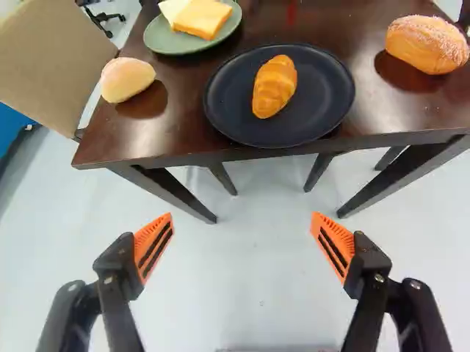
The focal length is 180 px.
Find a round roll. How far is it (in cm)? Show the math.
Location: (126, 80)
Edges: (100, 90), (148, 63)
Apparent span = sqrt((148 - 100)^2 + (90 - 63)^2) = 55 px
Actual span: about 9.9 cm
Depth = focal length * actual span / apparent span = 180 * 9.9 / 55 = 32.4 cm
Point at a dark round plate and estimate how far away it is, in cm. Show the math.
Location: (323, 110)
Edges: (203, 96), (354, 96)
Apparent span = 354 - 203 = 151 px
Actual span: about 23.3 cm
Depth = focal length * actual span / apparent span = 180 * 23.3 / 151 = 27.8 cm
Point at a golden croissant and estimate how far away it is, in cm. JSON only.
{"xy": [275, 87], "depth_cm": 25.8}
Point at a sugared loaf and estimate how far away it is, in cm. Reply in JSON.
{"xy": [427, 44], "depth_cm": 24.6}
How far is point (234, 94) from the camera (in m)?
0.31
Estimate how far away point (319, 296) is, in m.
0.73
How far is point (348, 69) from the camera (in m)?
0.27
